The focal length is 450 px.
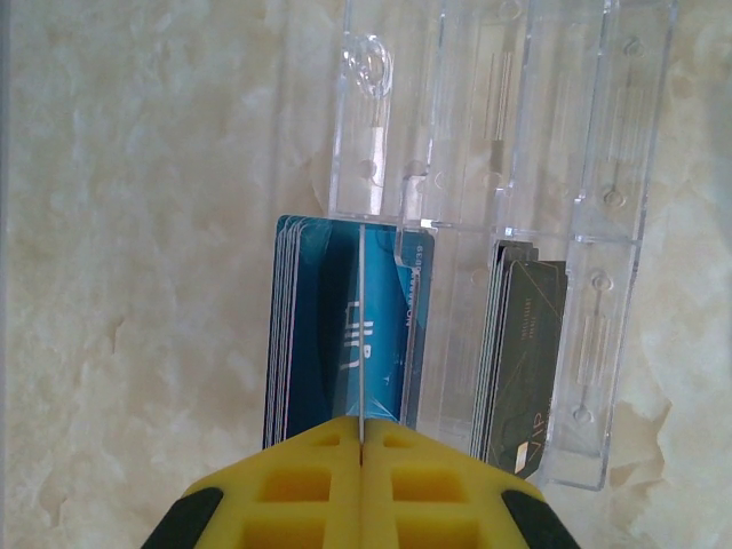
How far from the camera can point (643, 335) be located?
0.635ft

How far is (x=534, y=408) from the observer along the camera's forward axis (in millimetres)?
168

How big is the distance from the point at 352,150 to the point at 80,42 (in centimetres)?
21.3

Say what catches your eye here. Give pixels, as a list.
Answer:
- clear plastic rack (503, 126)

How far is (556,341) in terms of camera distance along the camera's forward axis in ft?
0.558

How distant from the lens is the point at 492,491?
64 mm

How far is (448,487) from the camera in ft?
0.234

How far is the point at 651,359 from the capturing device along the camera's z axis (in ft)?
0.634

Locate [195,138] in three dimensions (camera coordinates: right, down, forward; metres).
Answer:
(-0.098, -0.084, 0.270)

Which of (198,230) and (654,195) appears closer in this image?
(654,195)

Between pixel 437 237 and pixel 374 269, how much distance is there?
0.309 feet

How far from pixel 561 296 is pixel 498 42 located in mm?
122

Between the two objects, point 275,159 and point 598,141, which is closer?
point 598,141

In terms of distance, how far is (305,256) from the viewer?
12.1 centimetres

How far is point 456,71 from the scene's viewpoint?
0.213m

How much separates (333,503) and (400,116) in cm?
19.9

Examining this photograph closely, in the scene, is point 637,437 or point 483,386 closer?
point 483,386

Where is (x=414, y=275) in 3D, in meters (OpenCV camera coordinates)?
(0.018, -0.001, 0.149)
